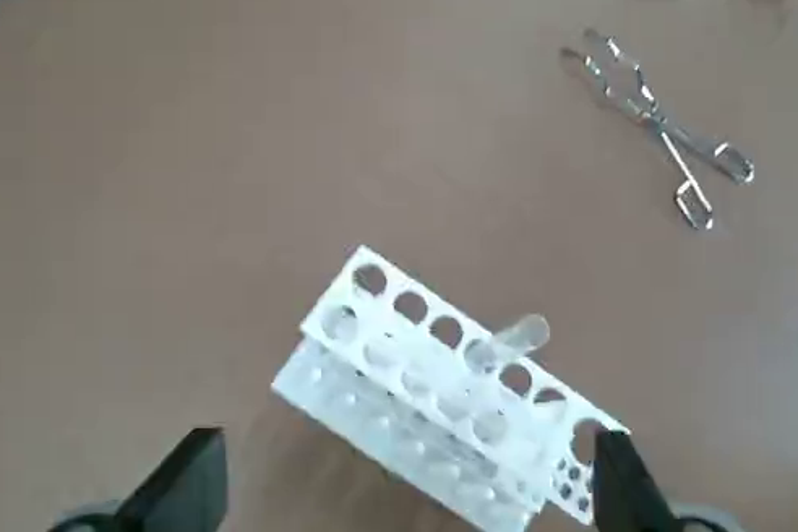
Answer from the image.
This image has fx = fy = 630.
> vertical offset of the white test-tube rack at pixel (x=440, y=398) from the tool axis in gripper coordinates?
down: 3.2 inches
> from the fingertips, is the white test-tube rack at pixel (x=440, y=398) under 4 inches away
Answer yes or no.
no
